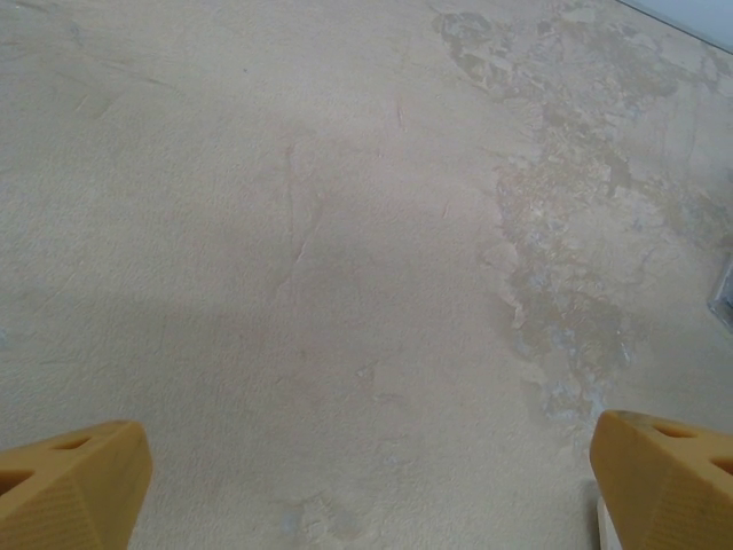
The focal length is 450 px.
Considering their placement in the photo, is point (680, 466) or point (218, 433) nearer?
point (680, 466)

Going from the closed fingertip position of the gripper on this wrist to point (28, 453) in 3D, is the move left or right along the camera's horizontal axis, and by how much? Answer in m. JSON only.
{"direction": "left", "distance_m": 0.059}

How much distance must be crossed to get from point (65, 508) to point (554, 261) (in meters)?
0.245

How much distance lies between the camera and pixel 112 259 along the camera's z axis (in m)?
0.172

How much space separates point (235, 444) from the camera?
16.1cm

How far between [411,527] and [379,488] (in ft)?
0.062

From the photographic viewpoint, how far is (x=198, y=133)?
208mm

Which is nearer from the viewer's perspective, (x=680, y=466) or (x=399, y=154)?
(x=680, y=466)

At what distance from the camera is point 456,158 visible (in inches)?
10.25

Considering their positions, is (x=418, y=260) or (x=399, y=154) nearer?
(x=418, y=260)

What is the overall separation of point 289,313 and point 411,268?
0.065 metres

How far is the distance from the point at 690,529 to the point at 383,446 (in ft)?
0.404

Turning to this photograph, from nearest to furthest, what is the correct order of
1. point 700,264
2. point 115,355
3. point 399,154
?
point 115,355
point 399,154
point 700,264

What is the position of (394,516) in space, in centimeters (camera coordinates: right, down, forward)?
(1.2, 9.3, 16.9)

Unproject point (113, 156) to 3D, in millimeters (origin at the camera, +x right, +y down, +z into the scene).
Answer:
(-106, -49, 189)

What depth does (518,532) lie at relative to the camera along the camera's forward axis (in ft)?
0.598

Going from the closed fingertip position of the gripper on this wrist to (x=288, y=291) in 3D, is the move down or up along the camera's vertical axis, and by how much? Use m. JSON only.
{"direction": "up", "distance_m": 0.026}

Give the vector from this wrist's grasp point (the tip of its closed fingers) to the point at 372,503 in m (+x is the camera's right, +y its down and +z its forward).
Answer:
(0.003, 0.053, 0.074)

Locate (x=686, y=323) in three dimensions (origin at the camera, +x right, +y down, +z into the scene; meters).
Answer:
(0.200, 0.032, 0.271)

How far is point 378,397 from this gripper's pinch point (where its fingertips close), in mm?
94

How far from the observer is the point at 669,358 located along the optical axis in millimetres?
254

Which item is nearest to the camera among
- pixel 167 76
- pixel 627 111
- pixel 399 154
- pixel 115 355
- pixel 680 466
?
pixel 680 466

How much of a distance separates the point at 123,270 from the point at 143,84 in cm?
9.7

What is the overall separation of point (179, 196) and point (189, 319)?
5.6 cm

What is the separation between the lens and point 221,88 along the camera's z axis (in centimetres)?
22.3

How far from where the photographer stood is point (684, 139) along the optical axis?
0.364m

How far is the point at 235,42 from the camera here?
0.239 meters
